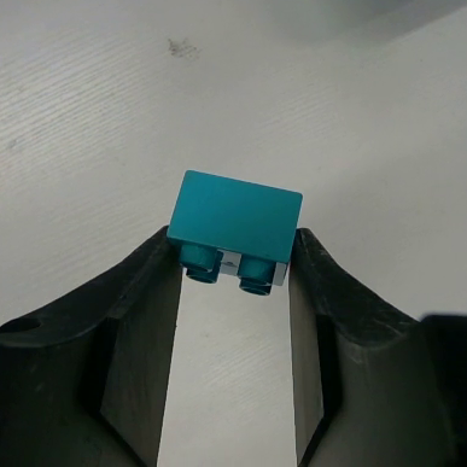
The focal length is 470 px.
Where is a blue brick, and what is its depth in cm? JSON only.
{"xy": [235, 208], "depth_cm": 12.0}
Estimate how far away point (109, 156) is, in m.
0.333
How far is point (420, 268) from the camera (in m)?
0.370
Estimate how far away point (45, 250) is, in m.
0.329
